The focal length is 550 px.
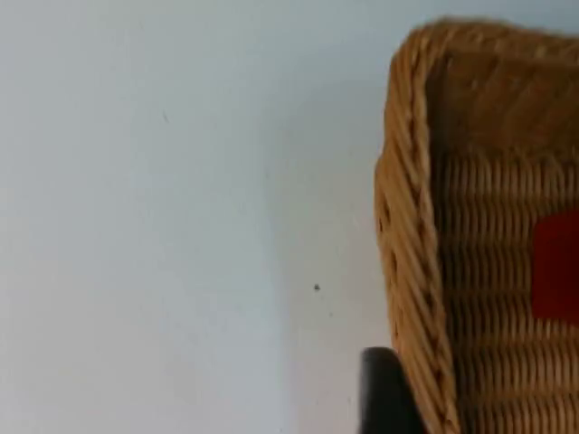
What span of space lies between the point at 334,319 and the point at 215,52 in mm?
135

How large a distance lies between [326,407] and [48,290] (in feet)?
0.421

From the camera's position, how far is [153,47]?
0.805 feet

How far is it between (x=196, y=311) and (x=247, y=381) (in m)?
0.038

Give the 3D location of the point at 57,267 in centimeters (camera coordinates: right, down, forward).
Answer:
(-9.3, 1.6, 22.2)

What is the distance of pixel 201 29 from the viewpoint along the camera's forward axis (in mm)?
254

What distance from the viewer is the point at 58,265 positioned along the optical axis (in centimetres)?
22.2

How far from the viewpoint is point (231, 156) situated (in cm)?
25.2

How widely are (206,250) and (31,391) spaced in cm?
8.6

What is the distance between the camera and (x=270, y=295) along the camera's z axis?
0.250 meters

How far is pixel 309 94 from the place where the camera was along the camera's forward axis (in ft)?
0.880

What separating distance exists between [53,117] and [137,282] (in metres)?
0.075

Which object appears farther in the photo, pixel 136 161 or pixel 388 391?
pixel 136 161

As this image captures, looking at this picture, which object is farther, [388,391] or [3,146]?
[3,146]

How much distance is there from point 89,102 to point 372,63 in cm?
13.7

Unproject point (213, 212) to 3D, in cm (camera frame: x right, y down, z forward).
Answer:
(-3.5, -0.6, 24.6)

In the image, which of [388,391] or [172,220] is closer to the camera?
[388,391]

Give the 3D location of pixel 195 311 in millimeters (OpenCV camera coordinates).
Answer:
(-42, 36, 238)

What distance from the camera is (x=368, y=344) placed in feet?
0.853

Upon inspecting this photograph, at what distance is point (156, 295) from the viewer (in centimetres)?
23.3

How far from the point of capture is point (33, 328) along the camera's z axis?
21.7 cm
